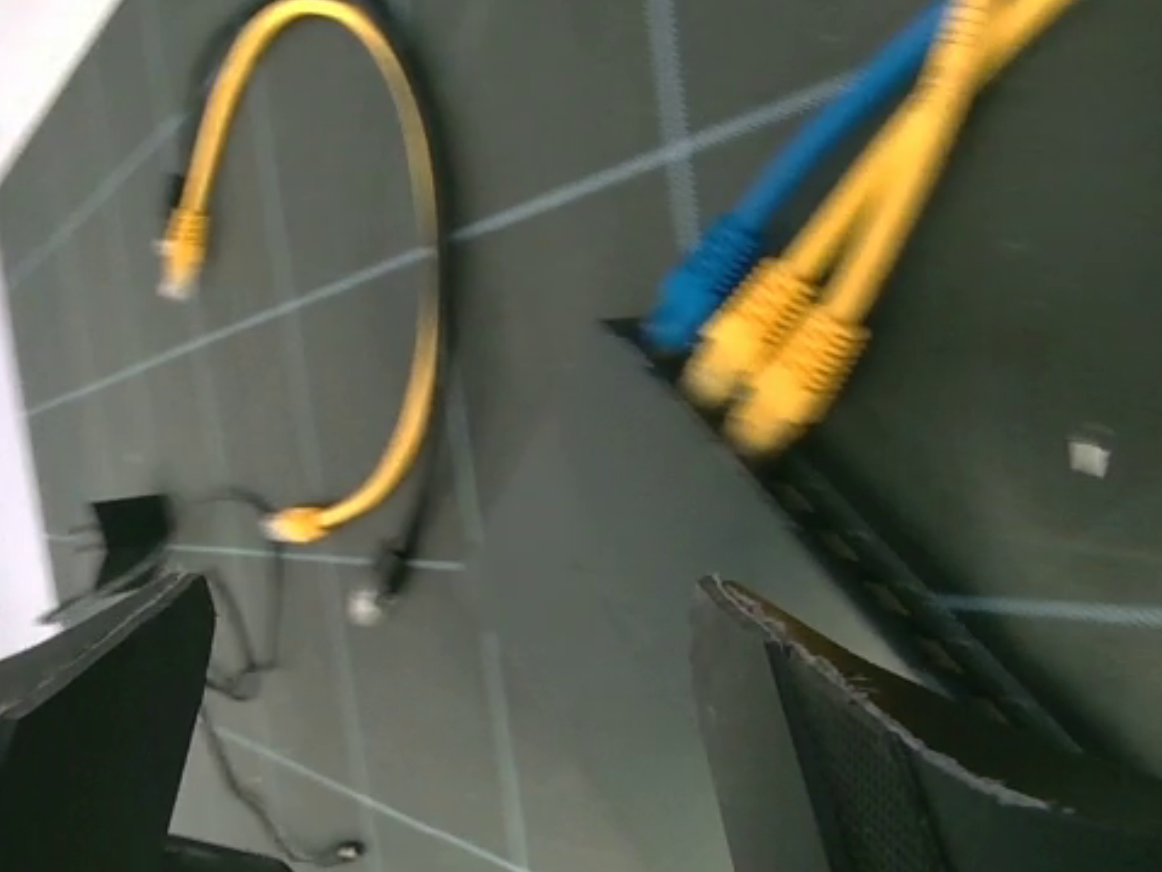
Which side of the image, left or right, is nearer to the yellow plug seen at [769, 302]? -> right
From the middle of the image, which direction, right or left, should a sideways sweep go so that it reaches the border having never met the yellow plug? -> left
